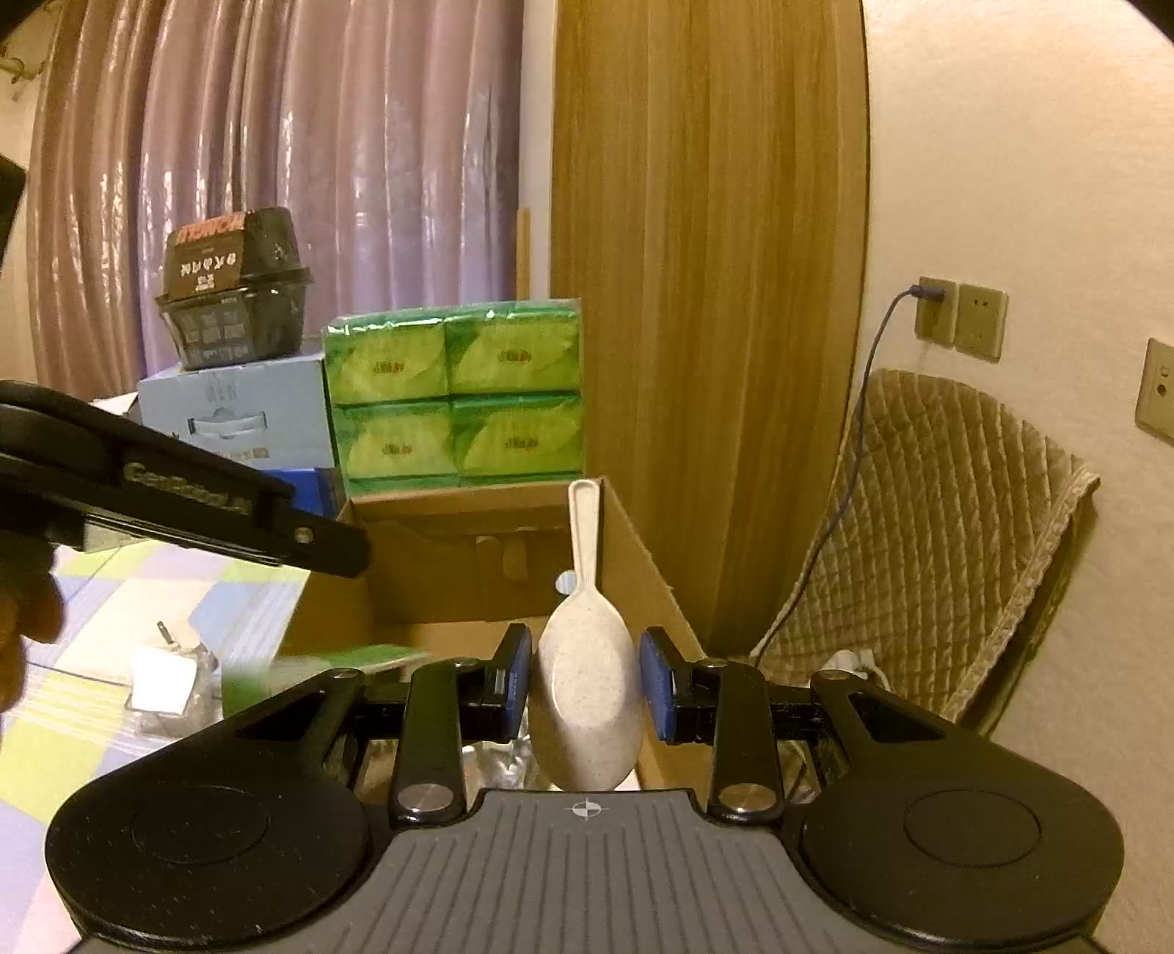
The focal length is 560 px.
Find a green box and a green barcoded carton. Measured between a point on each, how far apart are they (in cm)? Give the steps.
Green box: at (515, 435), depth ≈ 51.8 cm
Green barcoded carton: at (405, 439), depth ≈ 51.6 cm
Difference across the image ≈ 10.9 cm
Depth difference = 51.8 − 51.6 = 0.2 cm
Straight-line distance = √(difference across the image² + depth difference²) = √(10.9² + 0.2²) = 10.9 cm
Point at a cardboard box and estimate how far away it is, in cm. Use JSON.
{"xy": [467, 561], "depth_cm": 43.0}
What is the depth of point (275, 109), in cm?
101.6
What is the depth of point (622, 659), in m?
0.123
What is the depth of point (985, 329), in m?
0.501
